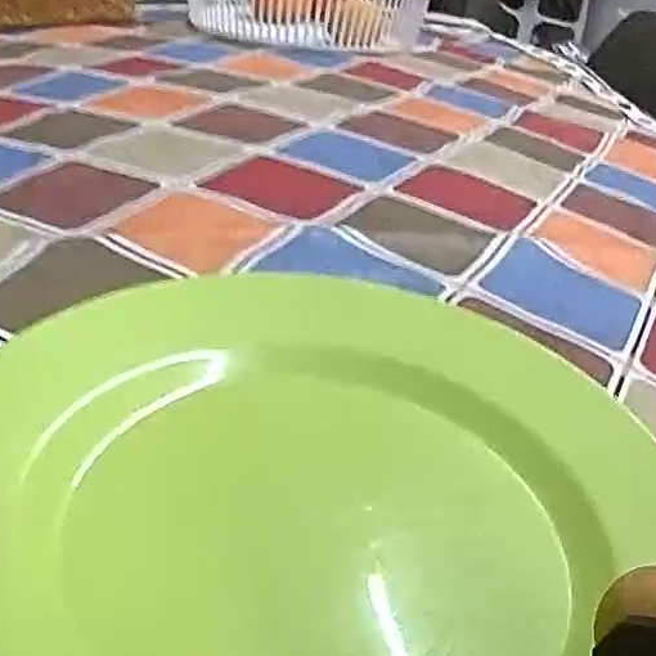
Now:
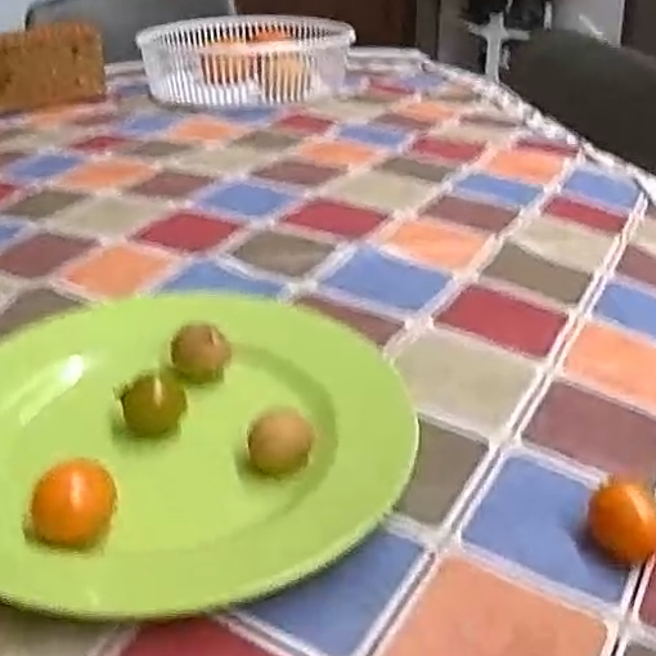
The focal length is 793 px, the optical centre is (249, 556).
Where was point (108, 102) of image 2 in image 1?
[138, 27]
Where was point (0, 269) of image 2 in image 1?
[15, 209]
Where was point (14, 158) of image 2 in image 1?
[27, 75]
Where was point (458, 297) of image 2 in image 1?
[652, 332]
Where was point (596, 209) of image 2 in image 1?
out of view
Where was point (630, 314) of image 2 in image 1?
out of view
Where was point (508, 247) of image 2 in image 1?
out of view
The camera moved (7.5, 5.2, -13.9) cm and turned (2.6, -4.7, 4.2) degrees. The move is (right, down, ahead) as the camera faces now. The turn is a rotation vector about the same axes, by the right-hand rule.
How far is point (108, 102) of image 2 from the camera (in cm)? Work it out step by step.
In image 1: (138, 27)
Lens distortion: too large to triangulate
Depth by eye ≈ 83.5 cm
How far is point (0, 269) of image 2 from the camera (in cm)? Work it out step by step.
In image 1: (15, 209)
Lens distortion: too large to triangulate
Depth by eye ≈ 49.6 cm
